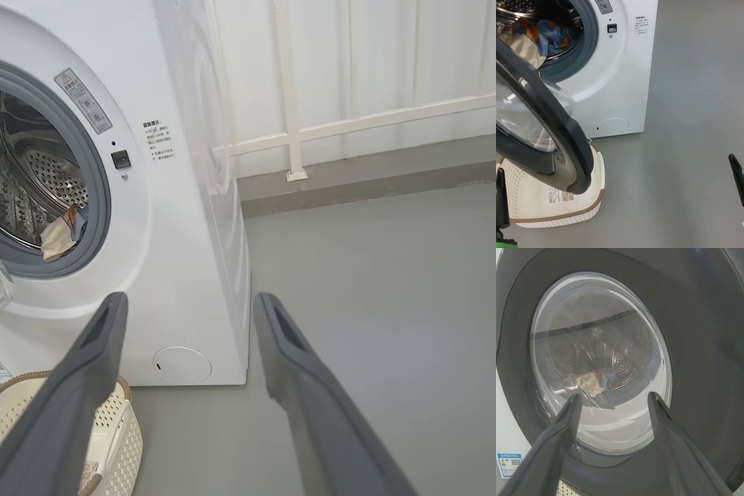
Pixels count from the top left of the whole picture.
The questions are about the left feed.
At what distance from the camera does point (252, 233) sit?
1107 millimetres

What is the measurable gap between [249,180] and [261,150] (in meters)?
0.128

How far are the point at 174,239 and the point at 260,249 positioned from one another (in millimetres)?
597

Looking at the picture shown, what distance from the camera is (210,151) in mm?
494

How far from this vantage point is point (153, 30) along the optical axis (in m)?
0.313

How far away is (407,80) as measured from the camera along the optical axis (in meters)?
1.109

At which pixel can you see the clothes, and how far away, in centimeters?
[63, 230], 55.7 centimeters

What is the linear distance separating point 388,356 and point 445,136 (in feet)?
3.010

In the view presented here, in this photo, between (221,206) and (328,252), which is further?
(328,252)

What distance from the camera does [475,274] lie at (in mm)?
801

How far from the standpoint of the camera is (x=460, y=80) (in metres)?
1.110

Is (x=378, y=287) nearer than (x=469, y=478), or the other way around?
(x=469, y=478)

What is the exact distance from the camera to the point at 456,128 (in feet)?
4.031

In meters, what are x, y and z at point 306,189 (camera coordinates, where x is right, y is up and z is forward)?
(0.182, 0.190, 1.136)

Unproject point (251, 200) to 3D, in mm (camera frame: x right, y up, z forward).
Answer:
(8, 156, 1135)

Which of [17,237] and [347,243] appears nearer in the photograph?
[17,237]

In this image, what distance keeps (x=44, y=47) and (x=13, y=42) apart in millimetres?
39

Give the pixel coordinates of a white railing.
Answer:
(360, 123)

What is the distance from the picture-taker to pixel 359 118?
1139 mm
